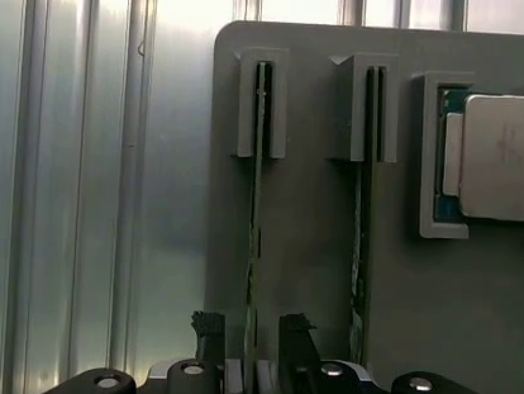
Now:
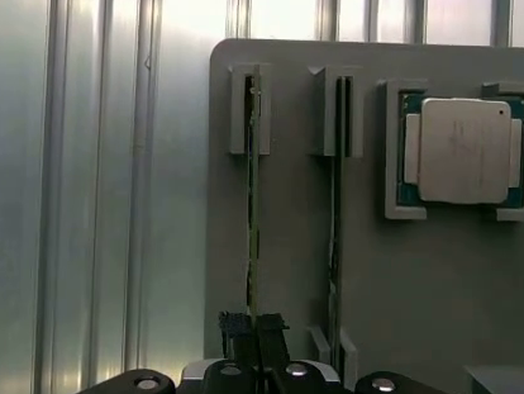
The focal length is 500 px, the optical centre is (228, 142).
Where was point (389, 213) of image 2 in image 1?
[424, 230]
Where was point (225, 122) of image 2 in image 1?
[231, 119]
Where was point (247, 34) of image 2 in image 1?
[258, 17]
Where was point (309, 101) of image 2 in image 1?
[330, 97]
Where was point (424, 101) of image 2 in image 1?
[469, 99]
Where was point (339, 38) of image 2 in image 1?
[366, 23]
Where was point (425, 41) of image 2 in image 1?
[467, 28]
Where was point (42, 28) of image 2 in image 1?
[18, 5]
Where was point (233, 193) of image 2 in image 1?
[239, 203]
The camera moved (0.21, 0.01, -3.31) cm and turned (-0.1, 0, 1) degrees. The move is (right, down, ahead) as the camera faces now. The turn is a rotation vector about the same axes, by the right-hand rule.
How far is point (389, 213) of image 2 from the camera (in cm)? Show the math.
Match in image 1: (424, 230)
Lens distortion: small
Corrected for the turn = (424, 230) rotated by (0.1, 0, -1) degrees = (425, 226)
Parallax in x = 425 - 389 = 36 px
Pixels from centre = 425 - 228 = 197 px
Depth = (focal length * move right - pixels from centre * move ahead) / parallax = (500 * 0.21 - 197 * (-3.31)) / 36 = (105 - (-652.07)) / 36 = 757.07 / 36 = 21.0 cm
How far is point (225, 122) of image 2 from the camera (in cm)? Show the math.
Match in image 1: (231, 119)
Lens distortion: small
Corrected for the turn = (231, 119) rotated by (0.1, 0, -1) degrees = (231, 118)
Parallax in x = 231 - 225 = 6 px, too small to triangulate
Depth: about 21.4 cm
